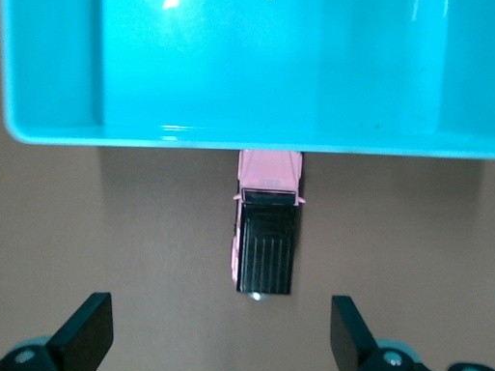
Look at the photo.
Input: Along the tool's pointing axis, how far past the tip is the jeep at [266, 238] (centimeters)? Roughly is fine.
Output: 15
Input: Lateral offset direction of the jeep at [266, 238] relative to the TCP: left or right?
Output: right
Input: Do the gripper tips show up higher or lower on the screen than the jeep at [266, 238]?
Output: lower
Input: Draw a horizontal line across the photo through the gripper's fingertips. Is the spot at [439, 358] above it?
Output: no
